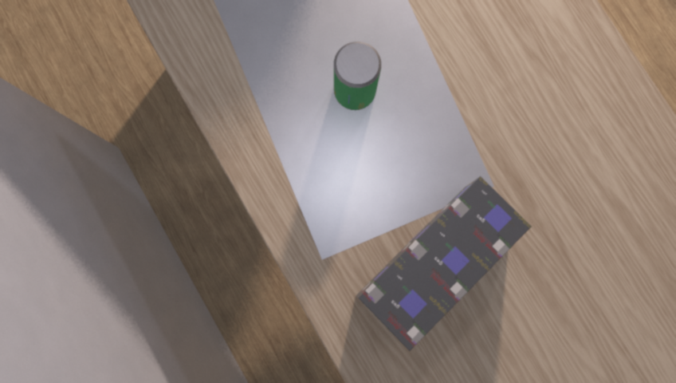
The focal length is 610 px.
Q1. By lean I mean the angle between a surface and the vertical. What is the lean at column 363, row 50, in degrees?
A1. 90 degrees

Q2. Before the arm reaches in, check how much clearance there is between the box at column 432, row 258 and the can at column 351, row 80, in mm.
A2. 193 millimetres

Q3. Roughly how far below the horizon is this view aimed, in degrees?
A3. 82 degrees

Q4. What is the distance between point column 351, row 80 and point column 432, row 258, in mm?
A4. 263 millimetres

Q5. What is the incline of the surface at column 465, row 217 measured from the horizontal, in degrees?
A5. 0 degrees

